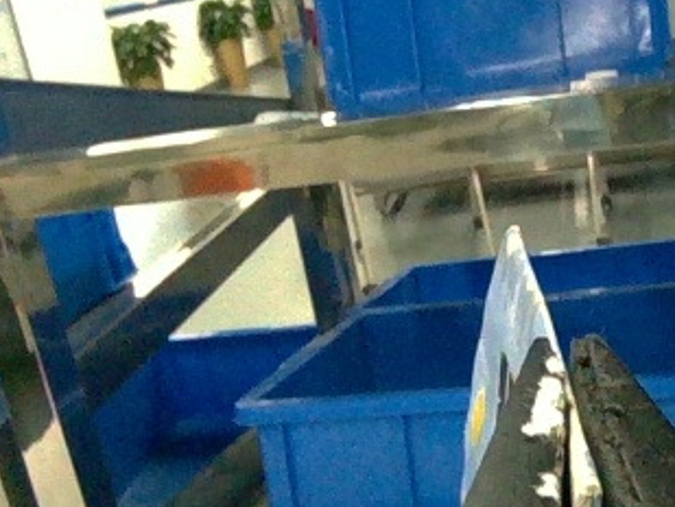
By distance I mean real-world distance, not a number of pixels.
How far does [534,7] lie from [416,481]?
0.428m

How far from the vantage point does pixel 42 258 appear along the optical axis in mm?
693

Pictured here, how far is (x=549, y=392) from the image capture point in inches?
3.31

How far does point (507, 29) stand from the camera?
79.4 cm

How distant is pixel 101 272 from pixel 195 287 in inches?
4.16

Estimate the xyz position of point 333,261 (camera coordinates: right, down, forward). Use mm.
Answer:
(-2, 10, 1389)

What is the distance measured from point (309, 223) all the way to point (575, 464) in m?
1.312

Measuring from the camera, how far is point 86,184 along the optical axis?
62.0 cm

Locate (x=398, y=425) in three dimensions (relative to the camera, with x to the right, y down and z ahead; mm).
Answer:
(50, 133, 704)

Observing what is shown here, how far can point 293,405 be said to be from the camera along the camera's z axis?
728 mm

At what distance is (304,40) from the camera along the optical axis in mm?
1234

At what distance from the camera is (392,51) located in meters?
0.837

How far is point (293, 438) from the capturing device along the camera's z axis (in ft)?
2.414

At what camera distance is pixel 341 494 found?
28.85 inches

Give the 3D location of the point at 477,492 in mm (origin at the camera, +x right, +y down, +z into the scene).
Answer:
(12, 20, 74)

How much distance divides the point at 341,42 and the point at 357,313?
0.361m
